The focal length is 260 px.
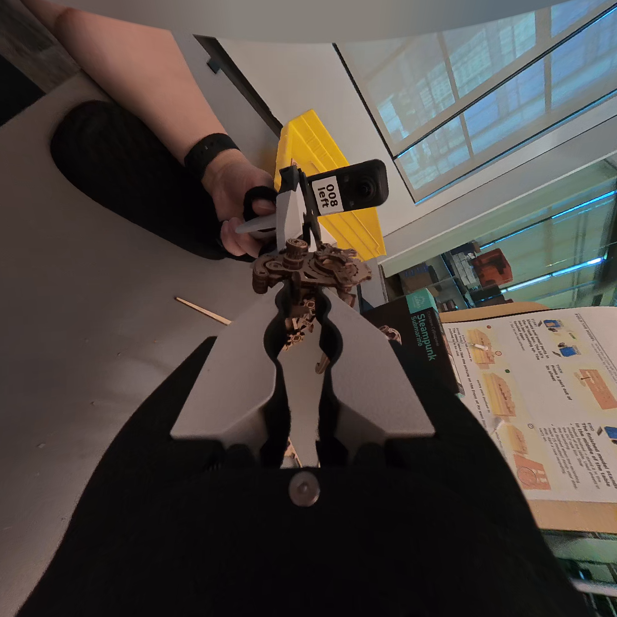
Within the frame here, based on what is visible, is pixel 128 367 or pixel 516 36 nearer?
pixel 128 367

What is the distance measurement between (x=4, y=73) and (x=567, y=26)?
11.732ft

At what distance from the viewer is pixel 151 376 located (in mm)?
223

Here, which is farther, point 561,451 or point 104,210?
point 561,451

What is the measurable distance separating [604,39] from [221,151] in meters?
3.709

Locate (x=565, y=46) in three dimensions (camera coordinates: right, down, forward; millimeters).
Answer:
(2135, -2178, 2154)

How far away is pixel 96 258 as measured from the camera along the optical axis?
0.221 metres

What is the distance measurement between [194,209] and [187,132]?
0.077 metres

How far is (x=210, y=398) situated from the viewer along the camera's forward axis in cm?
7.3

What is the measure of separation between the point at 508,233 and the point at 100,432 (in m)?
4.879

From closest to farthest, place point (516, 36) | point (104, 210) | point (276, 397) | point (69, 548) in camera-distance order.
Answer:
1. point (69, 548)
2. point (276, 397)
3. point (104, 210)
4. point (516, 36)

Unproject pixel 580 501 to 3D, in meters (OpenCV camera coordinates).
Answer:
(0.359, 0.255, 0.342)

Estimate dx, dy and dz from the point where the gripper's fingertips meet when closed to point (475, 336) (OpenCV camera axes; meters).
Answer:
(0.318, 0.067, 0.338)

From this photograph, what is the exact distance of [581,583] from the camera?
2.319m

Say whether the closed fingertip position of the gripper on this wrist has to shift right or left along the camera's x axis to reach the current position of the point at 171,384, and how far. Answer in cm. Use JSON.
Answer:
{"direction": "left", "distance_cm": 3.9}

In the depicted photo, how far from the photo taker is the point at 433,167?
117.89 inches

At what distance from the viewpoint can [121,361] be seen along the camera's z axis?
210 millimetres

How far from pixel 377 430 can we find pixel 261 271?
11.4cm

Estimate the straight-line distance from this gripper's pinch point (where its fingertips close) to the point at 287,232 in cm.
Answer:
5.0

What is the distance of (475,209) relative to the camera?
303.1cm

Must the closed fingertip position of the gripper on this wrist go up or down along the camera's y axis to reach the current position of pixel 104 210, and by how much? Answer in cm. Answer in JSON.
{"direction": "up", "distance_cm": 7.8}

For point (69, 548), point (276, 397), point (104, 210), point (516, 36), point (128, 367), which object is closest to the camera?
point (69, 548)

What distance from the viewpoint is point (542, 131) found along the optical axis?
8.781ft

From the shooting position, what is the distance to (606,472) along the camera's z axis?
1.134 ft

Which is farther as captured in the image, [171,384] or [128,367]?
[128,367]

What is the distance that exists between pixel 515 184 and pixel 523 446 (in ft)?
11.512

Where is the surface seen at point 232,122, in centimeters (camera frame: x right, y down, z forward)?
(-13.9, -34.1, 47.5)
